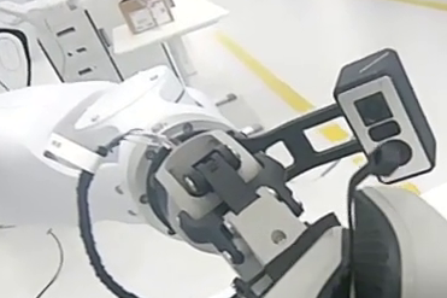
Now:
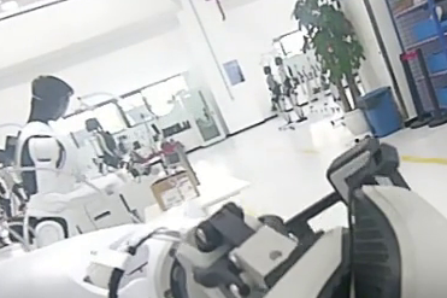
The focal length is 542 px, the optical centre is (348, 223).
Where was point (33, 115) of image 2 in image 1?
out of view
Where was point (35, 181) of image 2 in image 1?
out of view
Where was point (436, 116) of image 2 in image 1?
out of view
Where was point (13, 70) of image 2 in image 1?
out of view
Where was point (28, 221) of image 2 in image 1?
out of view
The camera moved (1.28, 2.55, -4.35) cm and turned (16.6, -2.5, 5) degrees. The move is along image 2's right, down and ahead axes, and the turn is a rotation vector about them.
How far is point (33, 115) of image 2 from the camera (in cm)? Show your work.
Match in image 1: out of view, so can't triangulate
Depth by eye ≈ 267.5 cm
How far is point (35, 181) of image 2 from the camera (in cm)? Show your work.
Match in image 1: out of view, so can't triangulate
Depth by eye ≈ 262.5 cm
